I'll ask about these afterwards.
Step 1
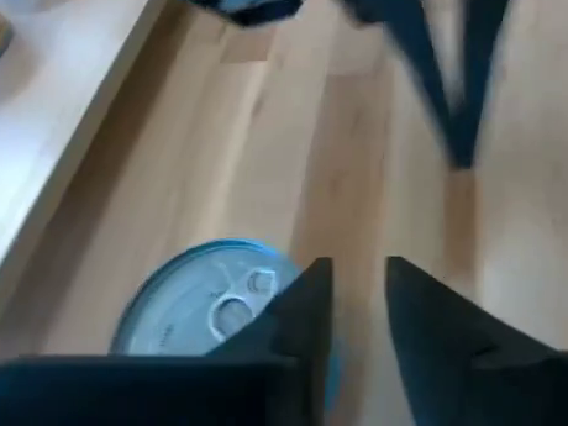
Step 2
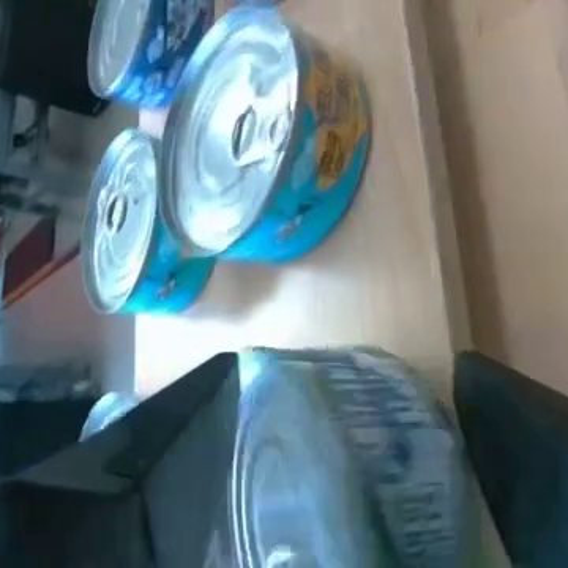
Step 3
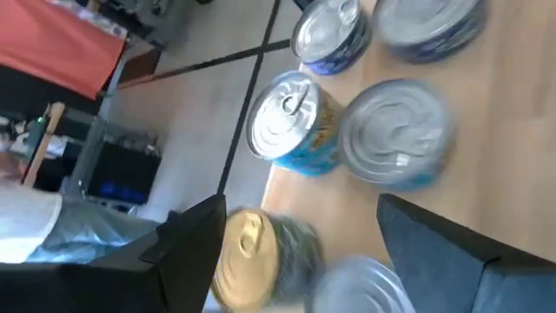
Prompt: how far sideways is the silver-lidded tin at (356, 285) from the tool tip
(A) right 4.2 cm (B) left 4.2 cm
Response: A

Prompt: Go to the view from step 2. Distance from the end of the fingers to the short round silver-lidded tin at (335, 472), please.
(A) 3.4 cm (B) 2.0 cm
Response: B

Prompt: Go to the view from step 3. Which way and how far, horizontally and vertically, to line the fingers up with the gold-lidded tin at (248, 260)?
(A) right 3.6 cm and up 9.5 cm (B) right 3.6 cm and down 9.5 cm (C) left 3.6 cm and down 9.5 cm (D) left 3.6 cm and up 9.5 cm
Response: C

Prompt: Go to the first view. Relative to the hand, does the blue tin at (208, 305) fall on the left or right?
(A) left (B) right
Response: A

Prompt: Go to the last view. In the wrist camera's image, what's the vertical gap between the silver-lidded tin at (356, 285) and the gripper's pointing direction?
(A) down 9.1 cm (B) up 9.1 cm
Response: A

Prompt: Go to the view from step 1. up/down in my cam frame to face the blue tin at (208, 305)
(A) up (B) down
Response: B

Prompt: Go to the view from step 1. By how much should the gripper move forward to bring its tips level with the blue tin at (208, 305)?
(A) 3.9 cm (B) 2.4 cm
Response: A

